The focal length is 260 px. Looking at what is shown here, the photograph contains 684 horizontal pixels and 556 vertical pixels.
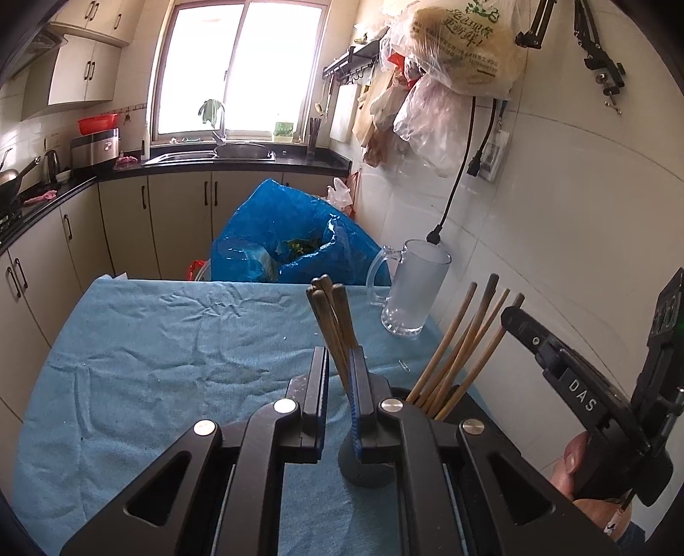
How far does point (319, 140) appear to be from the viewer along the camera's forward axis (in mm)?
1590

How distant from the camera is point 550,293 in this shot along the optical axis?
0.34 meters

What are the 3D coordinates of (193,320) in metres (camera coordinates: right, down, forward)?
(-0.236, 0.056, 0.375)

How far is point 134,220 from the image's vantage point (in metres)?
1.10

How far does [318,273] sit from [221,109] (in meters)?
1.44

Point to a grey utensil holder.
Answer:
(366, 468)

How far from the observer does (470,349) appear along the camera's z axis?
0.20 metres

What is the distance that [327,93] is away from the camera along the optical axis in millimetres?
1343

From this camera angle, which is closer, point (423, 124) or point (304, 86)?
point (423, 124)

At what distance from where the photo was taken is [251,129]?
1557 mm

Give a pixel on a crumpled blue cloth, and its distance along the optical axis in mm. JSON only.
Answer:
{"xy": [170, 342], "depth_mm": 328}

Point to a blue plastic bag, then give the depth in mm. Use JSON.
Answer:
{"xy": [290, 231], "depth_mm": 734}

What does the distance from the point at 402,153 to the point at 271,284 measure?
2.077 feet

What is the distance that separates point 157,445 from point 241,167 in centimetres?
125.6

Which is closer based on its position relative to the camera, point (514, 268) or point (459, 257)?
point (514, 268)

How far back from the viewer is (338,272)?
59.2 cm

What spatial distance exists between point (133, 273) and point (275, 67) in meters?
1.67

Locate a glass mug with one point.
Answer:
[412, 291]

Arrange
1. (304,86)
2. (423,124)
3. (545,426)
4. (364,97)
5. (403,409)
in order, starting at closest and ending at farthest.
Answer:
(403,409) < (545,426) < (423,124) < (364,97) < (304,86)

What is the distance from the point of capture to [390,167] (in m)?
0.88

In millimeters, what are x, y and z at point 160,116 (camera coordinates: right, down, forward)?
(-1311, -1240, 1273)
